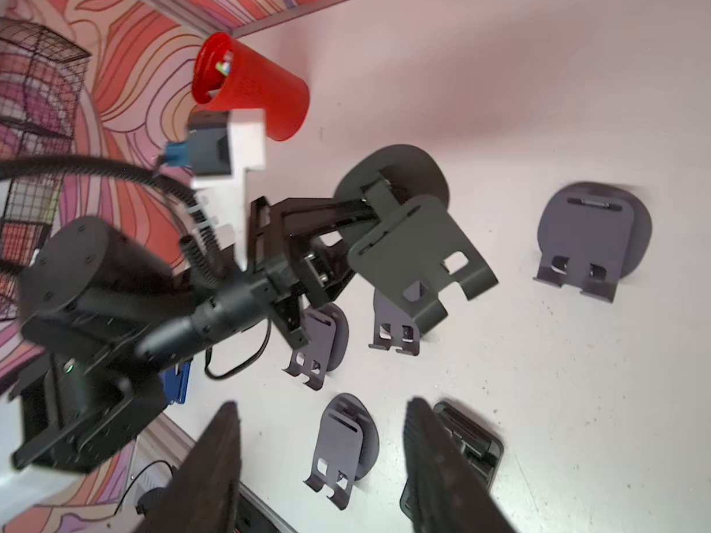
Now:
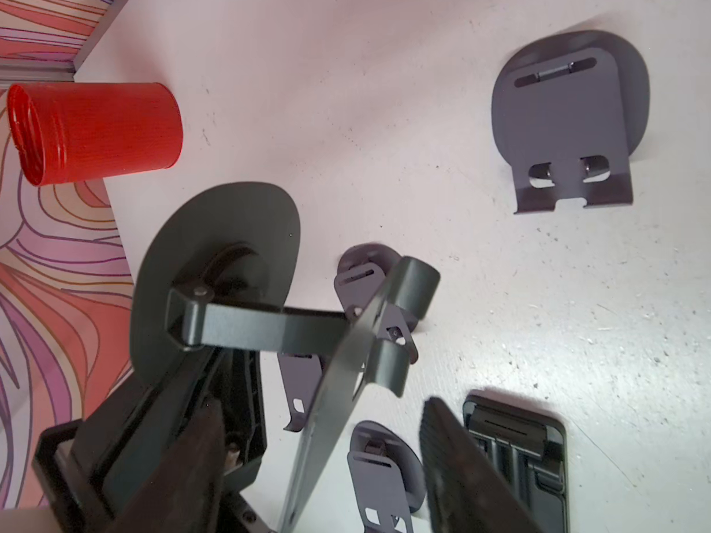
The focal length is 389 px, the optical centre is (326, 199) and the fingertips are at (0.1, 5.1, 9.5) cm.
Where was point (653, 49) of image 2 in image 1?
[660, 220]
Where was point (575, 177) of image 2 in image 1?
[581, 274]
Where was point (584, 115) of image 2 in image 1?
[602, 238]
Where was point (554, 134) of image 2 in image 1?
[579, 241]
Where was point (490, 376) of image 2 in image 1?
[464, 393]
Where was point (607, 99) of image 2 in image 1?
[620, 235]
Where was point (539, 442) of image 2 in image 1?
[482, 449]
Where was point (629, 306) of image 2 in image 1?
[583, 378]
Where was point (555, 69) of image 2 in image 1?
[595, 203]
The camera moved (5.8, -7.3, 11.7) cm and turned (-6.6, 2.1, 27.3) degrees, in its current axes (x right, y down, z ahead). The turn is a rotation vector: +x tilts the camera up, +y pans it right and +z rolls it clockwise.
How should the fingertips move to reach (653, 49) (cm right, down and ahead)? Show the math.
In image 1: (660, 220)
Lens distortion: small
Without the rotation = (660, 220) rotated by (6.6, -2.1, -27.3) degrees = (606, 25)
Shift in x = 606 − 653 = -47 px
Pixels from centre = 606 − 326 = 280 px
Depth = (focal length × move right − pixels from centre × move ahead) ÷ shift = (389 × 5.8 − 280 × 11.7) ÷ (-47) = (2256.2 − 3276) ÷ (-47) = -1019.8 ÷ (-47) = 21.7 cm
Right of the camera ≈ 18.4 cm
Down from the camera ≈ -7.9 cm
From the fingertips = (right, down, depth) − fingertips = (18.4, -7.9, 21.7) − (0.1, 5.1, 9.5) = (18.3, -13.0, 12.2) cm
Between the fingers? no
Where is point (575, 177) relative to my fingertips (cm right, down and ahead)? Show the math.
In image 1: (581, 274)
Lens distortion: small, but non-square pixels can throw off triangulation
Estimated depth ≈ 23.7 cm
Right of the camera = (x − centre x) × depth ÷ focal length = (575 − 326) × 23.7 ÷ 389 = 15.2 cm
Down from the camera = (y − centre y) × depth ÷ focal length = (177 − 199) × 23.7 ÷ 389 = -1.3 cm
From the fingertips = (right, down, depth) − fingertips = (15.2, -1.3, 23.7) − (0.1, 5.1, 9.5) = (15.1, -6.4, 14.2) cm
Between the fingers? no
